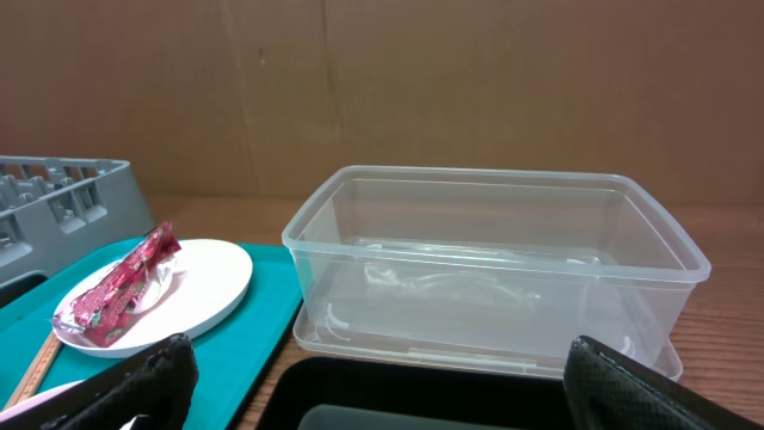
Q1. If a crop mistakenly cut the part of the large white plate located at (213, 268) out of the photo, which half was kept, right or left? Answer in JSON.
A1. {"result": "right"}

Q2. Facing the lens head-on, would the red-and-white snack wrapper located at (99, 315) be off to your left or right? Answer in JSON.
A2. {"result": "right"}

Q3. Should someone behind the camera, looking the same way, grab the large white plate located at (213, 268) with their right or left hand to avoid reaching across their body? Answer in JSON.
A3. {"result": "left"}

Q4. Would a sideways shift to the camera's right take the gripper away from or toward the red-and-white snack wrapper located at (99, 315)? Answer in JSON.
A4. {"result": "away from"}

